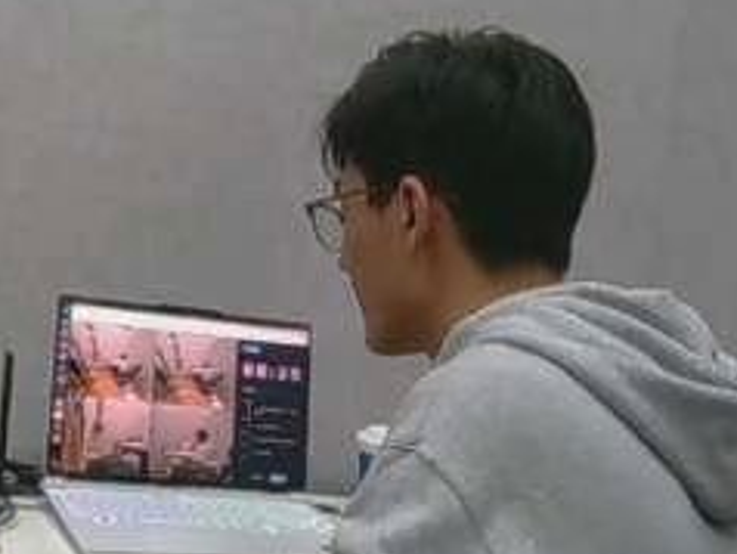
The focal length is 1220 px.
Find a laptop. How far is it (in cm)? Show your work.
Location: (174, 406)
Edges: (51, 426), (304, 441)
Size in the image = √((304 − 51)² + (441 − 426)²) = 253 px
True size ≈ 33.6 cm
Distance from the camera = focal length × true size ÷ size in the image = 1220 × 33.6 ÷ 253 = 162.0 cm
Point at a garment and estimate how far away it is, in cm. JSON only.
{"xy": [580, 437], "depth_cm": 74.1}
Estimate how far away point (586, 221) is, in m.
1.885
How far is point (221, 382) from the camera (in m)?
1.571
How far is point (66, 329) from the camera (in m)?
1.496
